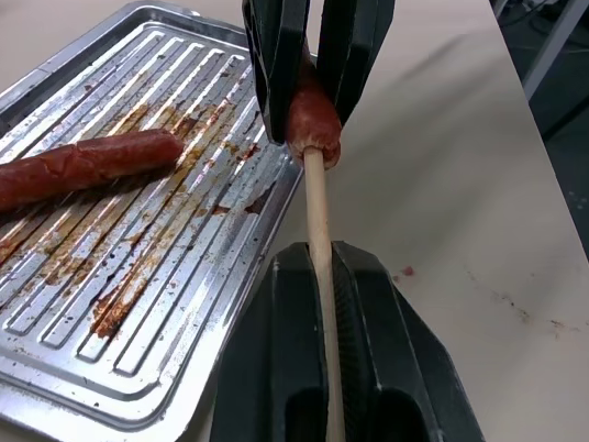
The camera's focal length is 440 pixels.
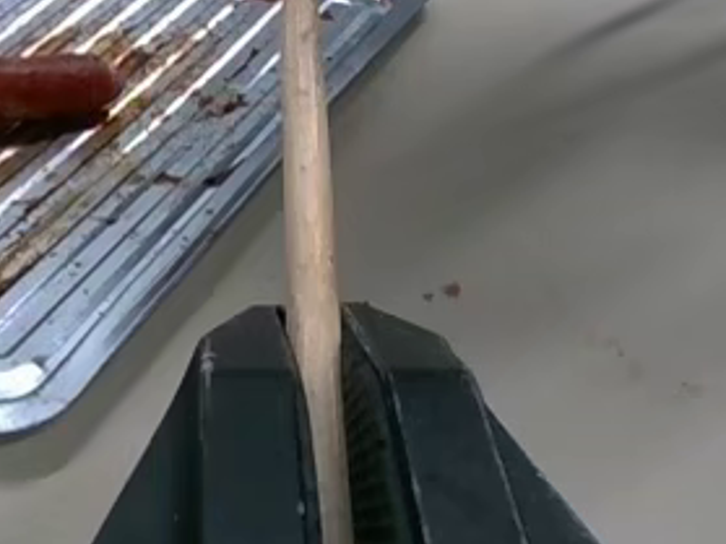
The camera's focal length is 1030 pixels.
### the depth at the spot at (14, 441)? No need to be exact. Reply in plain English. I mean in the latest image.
The picture puts the spot at (14, 441) at a depth of 20 cm.

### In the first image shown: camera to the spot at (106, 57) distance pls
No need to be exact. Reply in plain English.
The camera is separated from the spot at (106, 57) by 25 cm.

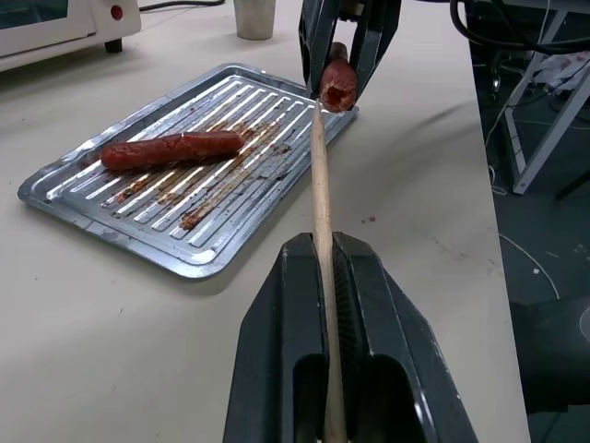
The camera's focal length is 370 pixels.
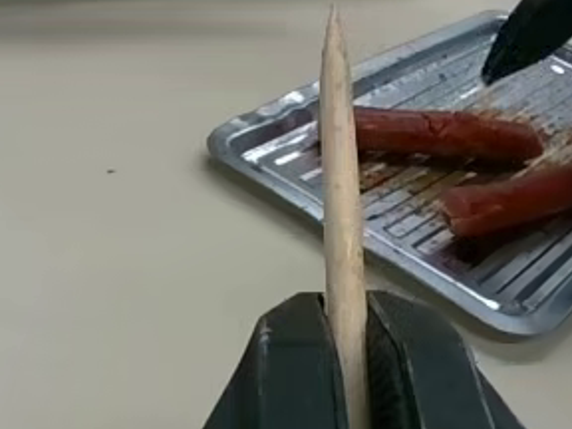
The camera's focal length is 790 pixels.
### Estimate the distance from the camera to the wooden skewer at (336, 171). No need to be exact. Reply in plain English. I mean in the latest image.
Measured from the camera, the wooden skewer at (336, 171) is 11 cm away.

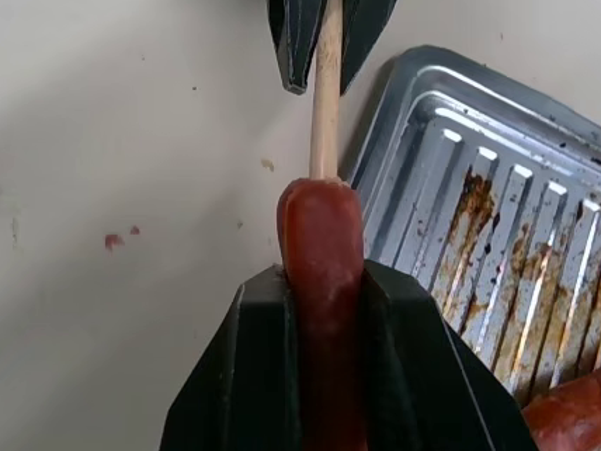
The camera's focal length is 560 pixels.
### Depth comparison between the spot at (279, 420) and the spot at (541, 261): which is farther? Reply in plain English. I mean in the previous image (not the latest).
Of the two, the spot at (279, 420) and the spot at (541, 261), the farther is the spot at (541, 261).

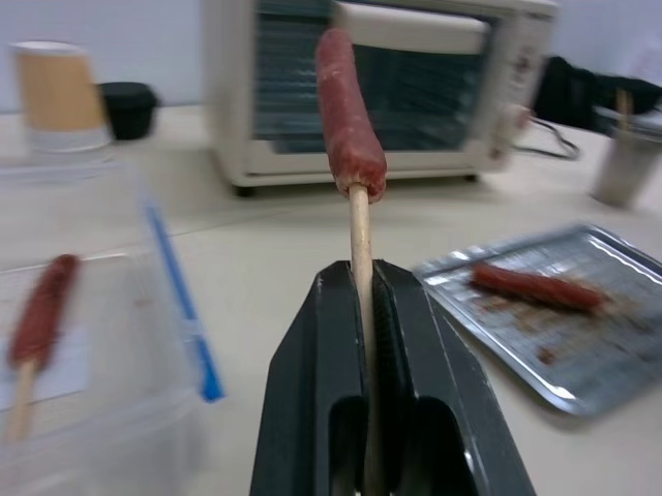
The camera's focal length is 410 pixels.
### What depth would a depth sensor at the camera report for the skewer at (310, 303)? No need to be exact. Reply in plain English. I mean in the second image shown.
The skewer at (310, 303) has a depth from the camera of 10 cm.

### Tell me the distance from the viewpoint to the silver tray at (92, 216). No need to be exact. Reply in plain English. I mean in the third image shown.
The silver tray at (92, 216) has a depth from the camera of 21 cm.

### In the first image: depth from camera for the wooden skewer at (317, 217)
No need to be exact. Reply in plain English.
The wooden skewer at (317, 217) has a depth from the camera of 10 cm.

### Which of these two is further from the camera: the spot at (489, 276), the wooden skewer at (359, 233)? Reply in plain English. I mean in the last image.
As for the spot at (489, 276) and the wooden skewer at (359, 233), the farther away is the spot at (489, 276).

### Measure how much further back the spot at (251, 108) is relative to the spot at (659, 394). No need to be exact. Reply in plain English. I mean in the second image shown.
How much farther the spot at (251, 108) is than the spot at (659, 394) from the camera: 5 cm.

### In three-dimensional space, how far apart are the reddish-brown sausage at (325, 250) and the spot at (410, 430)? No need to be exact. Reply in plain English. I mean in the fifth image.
From the reddish-brown sausage at (325, 250) to the spot at (410, 430) it is 3 cm.

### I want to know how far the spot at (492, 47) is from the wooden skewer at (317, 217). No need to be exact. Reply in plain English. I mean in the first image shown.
The spot at (492, 47) and the wooden skewer at (317, 217) are 31 cm apart.

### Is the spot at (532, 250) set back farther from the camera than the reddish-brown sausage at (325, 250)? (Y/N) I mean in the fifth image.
Y

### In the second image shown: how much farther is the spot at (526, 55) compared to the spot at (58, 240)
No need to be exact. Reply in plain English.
The depth offset of the spot at (526, 55) relative to the spot at (58, 240) is 11 cm.

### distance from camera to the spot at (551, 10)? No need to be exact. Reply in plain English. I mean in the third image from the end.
Relative to the camera, the spot at (551, 10) sits at a depth of 30 cm.

